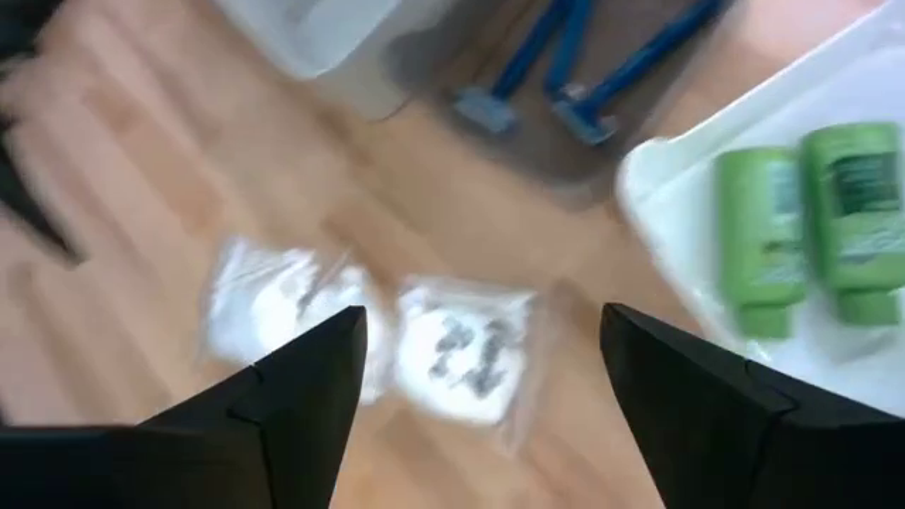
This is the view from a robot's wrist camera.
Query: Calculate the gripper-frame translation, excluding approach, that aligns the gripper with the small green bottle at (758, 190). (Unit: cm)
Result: Approximately 14.6 cm right and 0.4 cm up.
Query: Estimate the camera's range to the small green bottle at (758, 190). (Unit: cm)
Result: Depth: 23.2 cm.
